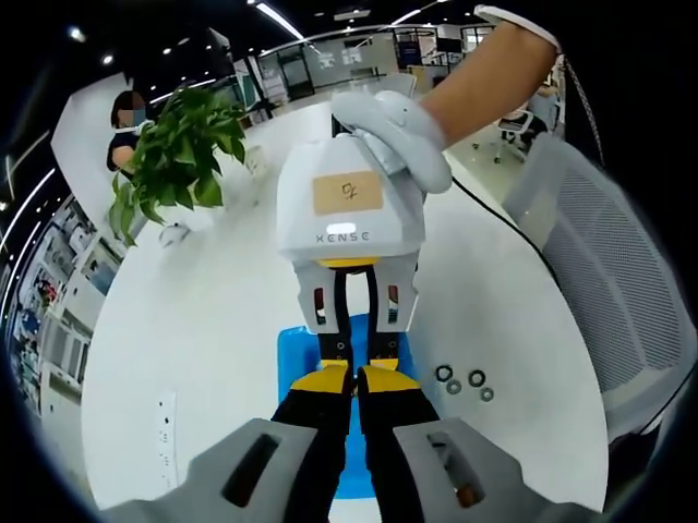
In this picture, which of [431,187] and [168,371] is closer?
[431,187]

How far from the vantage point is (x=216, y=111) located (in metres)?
0.330

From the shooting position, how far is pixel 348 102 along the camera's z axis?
77mm

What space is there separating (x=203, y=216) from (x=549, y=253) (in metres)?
0.729

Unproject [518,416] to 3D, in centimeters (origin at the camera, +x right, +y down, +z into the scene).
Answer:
(16.8, 15.7, 14.7)

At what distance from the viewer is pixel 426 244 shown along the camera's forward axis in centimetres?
31.6

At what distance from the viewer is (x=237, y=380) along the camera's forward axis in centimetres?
23.7

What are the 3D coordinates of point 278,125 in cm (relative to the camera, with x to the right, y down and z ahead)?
(-40.5, -74.6, 104.8)

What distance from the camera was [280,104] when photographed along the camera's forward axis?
15.802ft

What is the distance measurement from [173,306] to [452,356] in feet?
1.551

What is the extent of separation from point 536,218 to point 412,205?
1.170ft

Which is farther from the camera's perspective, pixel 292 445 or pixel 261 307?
pixel 261 307

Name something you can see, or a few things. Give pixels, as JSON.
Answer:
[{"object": "mesh chair", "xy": [611, 274]}]

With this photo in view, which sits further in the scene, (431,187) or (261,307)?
(261,307)

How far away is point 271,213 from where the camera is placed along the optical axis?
1.488 ft

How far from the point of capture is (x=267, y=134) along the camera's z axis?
96.1 cm

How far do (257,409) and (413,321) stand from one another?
0.209m

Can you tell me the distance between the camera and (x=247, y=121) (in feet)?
7.009
